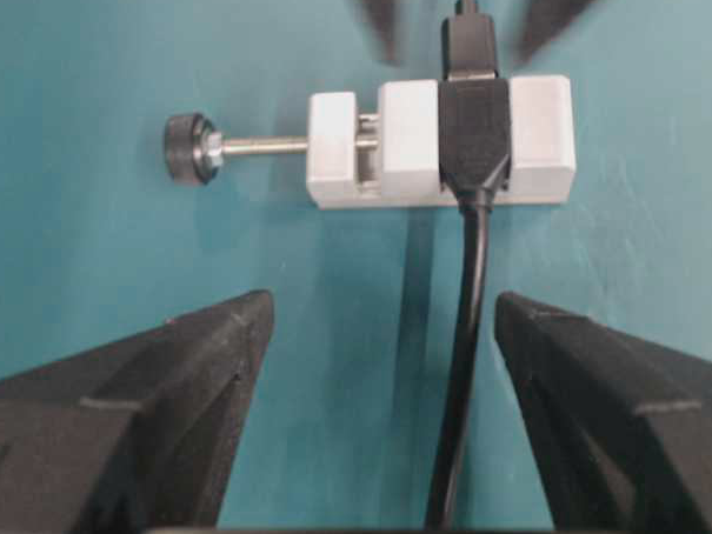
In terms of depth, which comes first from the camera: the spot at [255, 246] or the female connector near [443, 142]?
The female connector near [443, 142].
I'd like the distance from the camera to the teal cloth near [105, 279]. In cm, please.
21.3 cm.
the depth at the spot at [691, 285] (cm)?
19.4 cm.
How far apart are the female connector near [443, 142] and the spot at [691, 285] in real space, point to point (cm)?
7.7 cm.
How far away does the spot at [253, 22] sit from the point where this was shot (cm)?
23.7 cm.
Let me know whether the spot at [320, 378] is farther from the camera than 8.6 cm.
Yep.
